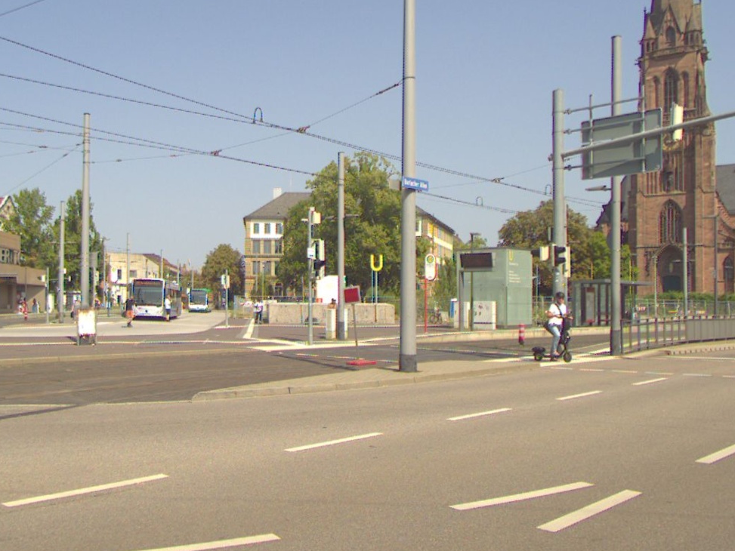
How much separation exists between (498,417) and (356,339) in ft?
60.7

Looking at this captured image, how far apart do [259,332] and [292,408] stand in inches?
750

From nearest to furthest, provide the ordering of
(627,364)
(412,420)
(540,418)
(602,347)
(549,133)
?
(412,420), (540,418), (627,364), (549,133), (602,347)

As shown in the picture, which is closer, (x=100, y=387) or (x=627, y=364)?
(x=100, y=387)

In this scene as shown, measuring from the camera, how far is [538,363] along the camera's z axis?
17.6 meters

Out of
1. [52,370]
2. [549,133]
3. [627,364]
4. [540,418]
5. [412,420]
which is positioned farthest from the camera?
[549,133]

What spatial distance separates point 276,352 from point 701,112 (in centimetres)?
1190

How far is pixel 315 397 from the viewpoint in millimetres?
11288

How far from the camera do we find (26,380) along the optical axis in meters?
12.8

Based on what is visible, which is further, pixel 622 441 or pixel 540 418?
pixel 540 418

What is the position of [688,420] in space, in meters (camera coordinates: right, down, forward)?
(3.67, 1.64, 9.51)

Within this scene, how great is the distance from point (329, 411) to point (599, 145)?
45.7ft

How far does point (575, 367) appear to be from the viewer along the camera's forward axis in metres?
16.5

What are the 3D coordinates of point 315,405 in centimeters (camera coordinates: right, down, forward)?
(-74, 173, 1034)

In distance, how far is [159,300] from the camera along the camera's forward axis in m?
52.6

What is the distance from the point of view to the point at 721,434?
8.58 m

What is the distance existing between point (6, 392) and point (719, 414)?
10120mm

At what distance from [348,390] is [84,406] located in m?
4.24

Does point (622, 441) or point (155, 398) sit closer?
point (622, 441)

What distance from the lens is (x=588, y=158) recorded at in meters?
21.0

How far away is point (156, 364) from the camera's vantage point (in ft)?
52.8

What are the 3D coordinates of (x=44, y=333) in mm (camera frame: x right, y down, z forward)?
(-12436, 2166, 27065)

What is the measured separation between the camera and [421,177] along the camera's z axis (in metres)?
16.1
